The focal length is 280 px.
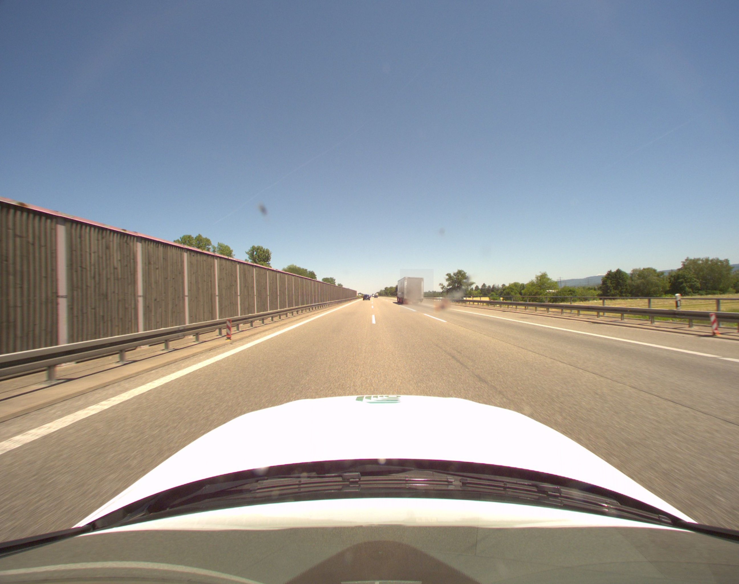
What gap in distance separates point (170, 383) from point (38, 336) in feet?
10.8

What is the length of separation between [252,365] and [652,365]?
821 centimetres

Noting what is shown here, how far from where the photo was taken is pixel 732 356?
6132 millimetres

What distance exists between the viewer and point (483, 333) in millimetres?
9970

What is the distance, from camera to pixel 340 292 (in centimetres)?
6002

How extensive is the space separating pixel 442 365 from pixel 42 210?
29.3ft

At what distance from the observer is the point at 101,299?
691cm

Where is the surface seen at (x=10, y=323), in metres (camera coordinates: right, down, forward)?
(-6.80, 0.60, 5.16)

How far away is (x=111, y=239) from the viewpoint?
23.8 ft

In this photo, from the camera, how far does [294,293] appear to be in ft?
79.5

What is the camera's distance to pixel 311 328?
1274 cm

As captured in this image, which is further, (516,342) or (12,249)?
(516,342)

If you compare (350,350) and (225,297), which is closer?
(350,350)

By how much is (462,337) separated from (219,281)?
1046 centimetres

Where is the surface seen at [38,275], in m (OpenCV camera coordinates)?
(-6.81, -0.31, 5.61)

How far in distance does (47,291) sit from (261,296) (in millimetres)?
11104

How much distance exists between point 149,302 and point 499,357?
10.00m

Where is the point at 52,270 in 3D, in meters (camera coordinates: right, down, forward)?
(-6.81, -0.41, 5.85)

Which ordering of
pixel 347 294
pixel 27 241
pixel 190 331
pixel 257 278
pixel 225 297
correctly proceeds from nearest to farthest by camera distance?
pixel 27 241, pixel 190 331, pixel 225 297, pixel 257 278, pixel 347 294

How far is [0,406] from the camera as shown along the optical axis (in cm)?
378

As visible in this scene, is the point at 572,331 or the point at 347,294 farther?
the point at 347,294

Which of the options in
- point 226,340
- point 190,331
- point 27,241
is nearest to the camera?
point 27,241

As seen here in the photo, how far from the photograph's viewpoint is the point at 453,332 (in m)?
10.5
